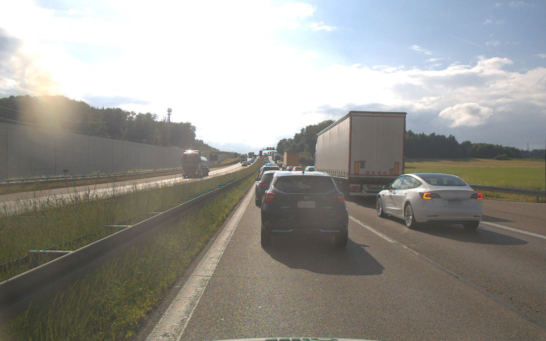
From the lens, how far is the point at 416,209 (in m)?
11.9

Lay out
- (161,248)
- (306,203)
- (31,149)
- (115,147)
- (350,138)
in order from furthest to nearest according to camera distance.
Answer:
(115,147) > (31,149) > (350,138) > (306,203) > (161,248)

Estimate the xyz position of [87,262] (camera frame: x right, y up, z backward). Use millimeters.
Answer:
(-1949, -924, -4703)

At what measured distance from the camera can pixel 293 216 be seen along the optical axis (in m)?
8.65

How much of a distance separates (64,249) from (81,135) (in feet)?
203

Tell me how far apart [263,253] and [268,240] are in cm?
48

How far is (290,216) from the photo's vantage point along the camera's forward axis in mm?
8600

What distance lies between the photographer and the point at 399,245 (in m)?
9.40

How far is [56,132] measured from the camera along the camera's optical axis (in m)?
54.0

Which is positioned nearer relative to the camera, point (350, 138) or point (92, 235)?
point (92, 235)

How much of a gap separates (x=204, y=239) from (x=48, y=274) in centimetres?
600

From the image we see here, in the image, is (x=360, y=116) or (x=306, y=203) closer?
(x=306, y=203)

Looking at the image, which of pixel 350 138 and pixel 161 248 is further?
pixel 350 138

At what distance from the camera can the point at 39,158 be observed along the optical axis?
49821mm

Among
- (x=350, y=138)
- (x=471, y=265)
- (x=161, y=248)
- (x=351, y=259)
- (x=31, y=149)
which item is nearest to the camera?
(x=161, y=248)

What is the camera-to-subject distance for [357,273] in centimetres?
676

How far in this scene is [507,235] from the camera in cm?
1097

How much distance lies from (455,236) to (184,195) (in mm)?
6471

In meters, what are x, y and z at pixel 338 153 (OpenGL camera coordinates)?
(3.23, 0.73, -24.48)

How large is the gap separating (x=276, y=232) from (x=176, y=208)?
6.62 feet

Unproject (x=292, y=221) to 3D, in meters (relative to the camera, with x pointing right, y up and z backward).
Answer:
(0.28, -0.95, -8.54)

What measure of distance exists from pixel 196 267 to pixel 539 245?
280 inches

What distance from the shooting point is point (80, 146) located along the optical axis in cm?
6102
